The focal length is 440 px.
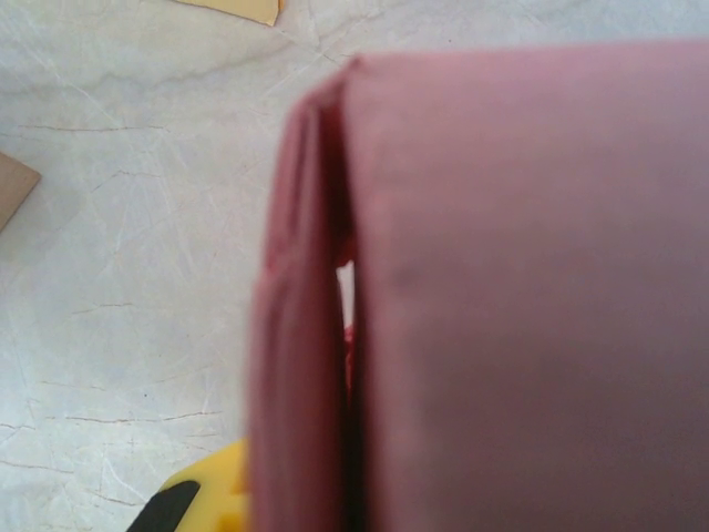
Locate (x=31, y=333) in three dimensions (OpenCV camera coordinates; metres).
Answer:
(-0.095, 0.020, 0.128)

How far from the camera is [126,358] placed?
13.1 cm

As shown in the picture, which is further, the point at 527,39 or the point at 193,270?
the point at 527,39

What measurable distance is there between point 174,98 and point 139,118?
0.043ft

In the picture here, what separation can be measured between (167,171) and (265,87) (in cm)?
4.3

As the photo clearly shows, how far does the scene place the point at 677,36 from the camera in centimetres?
17.0

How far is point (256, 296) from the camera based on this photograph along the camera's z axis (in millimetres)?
136

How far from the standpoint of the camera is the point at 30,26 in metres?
0.14

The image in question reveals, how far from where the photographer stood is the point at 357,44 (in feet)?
0.50

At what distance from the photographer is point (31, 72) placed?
0.447 feet

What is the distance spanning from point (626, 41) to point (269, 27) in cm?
12.8

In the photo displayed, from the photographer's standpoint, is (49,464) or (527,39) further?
(527,39)

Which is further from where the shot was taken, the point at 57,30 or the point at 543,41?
the point at 543,41

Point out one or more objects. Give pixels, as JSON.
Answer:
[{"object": "pink wall", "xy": [500, 288]}]

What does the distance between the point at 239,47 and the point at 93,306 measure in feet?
0.32

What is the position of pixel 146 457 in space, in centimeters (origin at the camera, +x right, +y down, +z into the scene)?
(-6.0, 5.7, 12.9)

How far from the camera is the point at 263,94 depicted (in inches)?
5.73

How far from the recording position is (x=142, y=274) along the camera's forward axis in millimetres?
134
